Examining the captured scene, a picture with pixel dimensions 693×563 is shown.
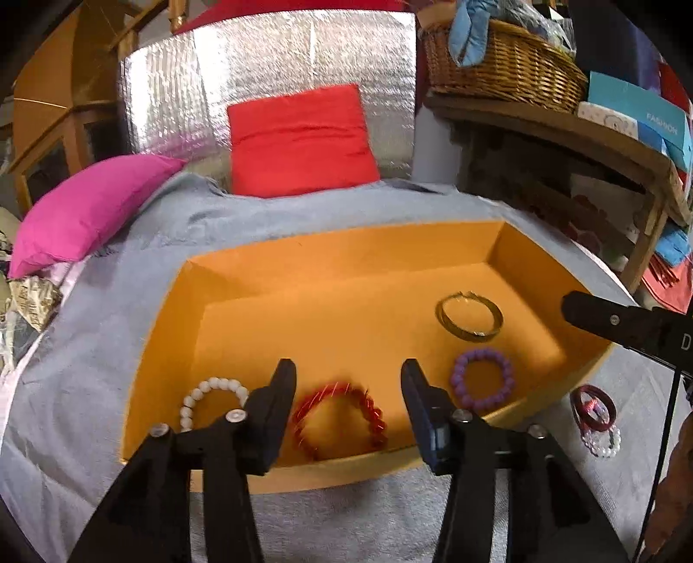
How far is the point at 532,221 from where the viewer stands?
420 millimetres

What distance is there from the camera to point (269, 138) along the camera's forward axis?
0.608 metres

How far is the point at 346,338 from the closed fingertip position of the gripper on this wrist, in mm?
92

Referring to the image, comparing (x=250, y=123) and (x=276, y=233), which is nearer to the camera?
(x=276, y=233)

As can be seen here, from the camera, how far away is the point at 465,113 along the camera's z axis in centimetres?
57.1

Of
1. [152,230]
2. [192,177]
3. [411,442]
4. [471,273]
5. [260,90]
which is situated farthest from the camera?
[260,90]

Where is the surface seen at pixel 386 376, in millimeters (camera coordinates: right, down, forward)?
(30, 58, 190)

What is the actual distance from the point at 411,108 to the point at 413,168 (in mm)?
241

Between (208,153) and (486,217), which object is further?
(208,153)

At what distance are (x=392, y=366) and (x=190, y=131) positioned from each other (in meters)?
0.895

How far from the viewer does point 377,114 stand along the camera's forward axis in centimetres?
71.5

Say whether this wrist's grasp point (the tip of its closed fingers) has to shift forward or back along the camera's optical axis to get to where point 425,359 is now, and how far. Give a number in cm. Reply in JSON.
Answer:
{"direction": "forward", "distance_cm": 6.9}

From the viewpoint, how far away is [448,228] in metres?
0.263

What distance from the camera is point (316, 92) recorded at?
617 mm

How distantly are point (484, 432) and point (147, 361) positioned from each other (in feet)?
0.626

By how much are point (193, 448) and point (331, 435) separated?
0.109 meters

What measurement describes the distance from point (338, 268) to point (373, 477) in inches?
7.67

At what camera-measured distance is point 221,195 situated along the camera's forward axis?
502mm

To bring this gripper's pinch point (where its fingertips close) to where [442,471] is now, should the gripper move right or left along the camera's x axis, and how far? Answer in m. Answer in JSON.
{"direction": "right", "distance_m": 0.030}

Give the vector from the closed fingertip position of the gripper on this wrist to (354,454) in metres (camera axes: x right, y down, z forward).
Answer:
(0.006, 0.063, 0.015)

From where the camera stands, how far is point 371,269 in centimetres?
27.6

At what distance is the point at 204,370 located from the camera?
0.198 metres

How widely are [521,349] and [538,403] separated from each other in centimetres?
7.9

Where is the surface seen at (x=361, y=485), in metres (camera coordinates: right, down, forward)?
(0.009, 0.114, 0.132)

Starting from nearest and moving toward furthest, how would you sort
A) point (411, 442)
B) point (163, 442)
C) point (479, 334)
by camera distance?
point (163, 442) → point (411, 442) → point (479, 334)

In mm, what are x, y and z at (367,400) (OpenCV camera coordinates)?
(14, 69, 169)

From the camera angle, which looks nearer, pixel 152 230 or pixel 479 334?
pixel 479 334
